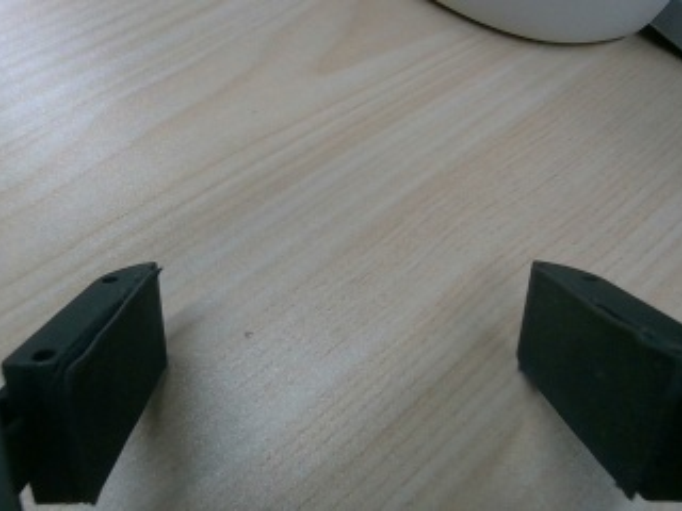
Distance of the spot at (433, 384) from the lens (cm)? 10.6 centimetres
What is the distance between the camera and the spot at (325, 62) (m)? 0.153 metres
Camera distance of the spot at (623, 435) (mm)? 70 millimetres
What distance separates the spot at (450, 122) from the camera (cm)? 14.4 centimetres
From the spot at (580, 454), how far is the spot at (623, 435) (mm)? 36 millimetres
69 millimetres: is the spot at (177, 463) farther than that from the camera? yes
